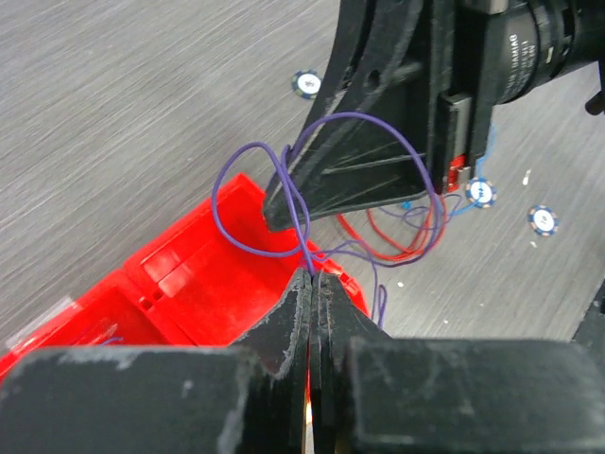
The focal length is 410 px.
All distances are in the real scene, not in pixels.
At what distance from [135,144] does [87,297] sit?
0.18m

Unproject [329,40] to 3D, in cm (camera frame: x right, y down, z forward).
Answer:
(3.4, -23.5, 51.1)

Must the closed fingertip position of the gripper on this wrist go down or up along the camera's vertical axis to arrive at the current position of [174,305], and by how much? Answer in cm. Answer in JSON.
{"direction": "down", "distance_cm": 3.9}

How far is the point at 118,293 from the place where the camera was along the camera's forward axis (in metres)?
0.31

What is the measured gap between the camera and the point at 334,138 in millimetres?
175

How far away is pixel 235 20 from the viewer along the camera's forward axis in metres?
0.49

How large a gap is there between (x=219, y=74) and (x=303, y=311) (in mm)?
420

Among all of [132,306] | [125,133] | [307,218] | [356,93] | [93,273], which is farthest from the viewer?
[125,133]

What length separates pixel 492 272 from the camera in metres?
0.45

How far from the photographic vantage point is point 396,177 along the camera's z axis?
0.655ft

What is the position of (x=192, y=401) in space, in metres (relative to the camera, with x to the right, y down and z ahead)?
(-0.008, 0.013, 0.032)

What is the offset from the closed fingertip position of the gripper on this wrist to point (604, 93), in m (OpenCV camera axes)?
(0.160, -0.092, 0.063)

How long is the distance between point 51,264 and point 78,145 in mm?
119

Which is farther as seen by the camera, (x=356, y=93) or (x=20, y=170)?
(x=20, y=170)

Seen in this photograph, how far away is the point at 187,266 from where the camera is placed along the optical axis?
0.39m

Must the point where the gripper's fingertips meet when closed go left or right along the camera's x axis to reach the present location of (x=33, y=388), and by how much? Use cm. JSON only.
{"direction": "left", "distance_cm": 2.6}

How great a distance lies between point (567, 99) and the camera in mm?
568

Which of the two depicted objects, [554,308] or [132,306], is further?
[554,308]

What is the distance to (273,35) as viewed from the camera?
49.6 centimetres

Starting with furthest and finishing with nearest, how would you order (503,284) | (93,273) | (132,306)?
(503,284) → (93,273) → (132,306)

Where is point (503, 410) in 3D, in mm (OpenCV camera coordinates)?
(15, 14, 30)

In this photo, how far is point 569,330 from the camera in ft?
1.48

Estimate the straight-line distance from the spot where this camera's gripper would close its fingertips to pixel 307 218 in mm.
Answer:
46

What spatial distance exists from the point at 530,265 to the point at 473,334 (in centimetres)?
12.0

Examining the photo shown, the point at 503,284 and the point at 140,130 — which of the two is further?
the point at 503,284

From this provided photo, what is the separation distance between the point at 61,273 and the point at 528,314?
47.7 centimetres

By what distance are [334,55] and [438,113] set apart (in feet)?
0.17
